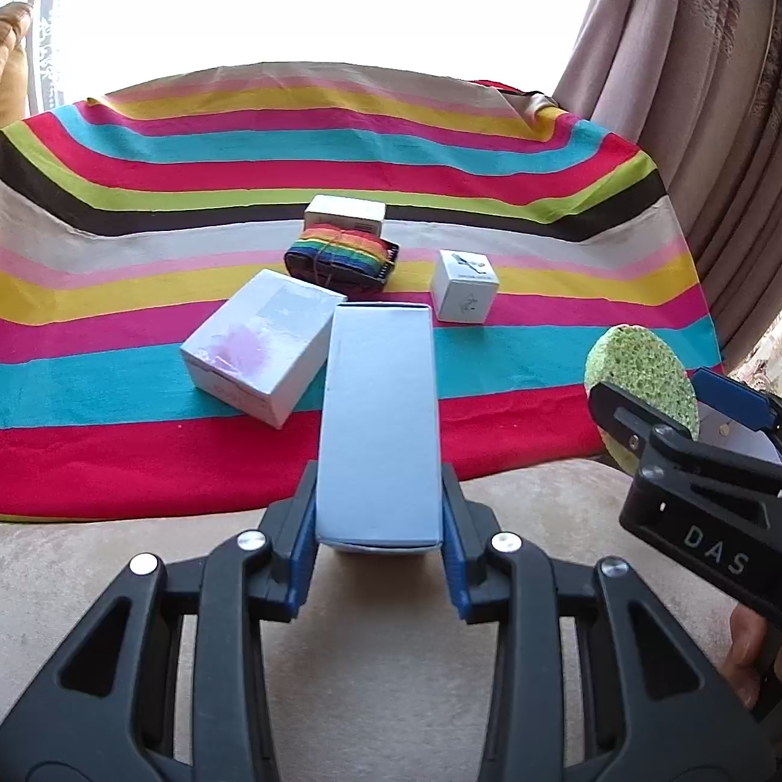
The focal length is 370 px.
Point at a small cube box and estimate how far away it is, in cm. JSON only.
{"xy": [464, 284], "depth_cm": 25.2}
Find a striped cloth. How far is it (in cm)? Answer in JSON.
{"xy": [147, 385], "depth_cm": 20.4}
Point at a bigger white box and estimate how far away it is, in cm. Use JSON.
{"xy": [261, 343], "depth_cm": 19.4}
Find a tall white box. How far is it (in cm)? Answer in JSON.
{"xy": [379, 421], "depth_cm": 10.5}
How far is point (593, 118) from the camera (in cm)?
44.2
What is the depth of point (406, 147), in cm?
46.8
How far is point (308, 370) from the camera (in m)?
0.21
